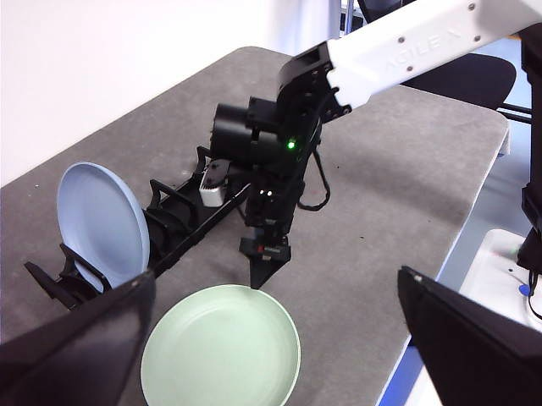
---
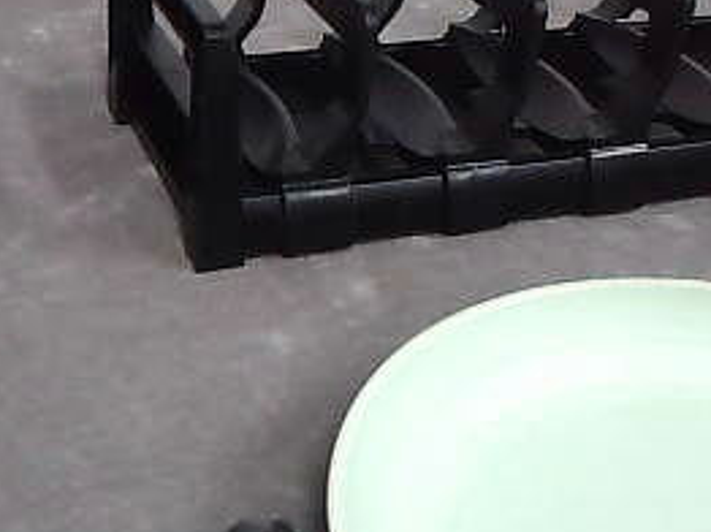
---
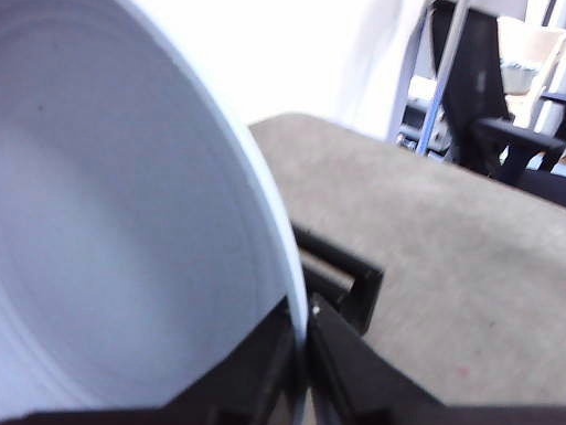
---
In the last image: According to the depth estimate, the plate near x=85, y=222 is 17 cm from the camera.
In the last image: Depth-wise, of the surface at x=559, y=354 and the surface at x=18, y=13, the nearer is the surface at x=18, y=13.
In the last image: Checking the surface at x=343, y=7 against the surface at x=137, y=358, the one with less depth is the surface at x=137, y=358.
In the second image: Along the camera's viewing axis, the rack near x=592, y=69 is 50 cm out.
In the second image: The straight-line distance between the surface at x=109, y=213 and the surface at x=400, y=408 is 15 cm.
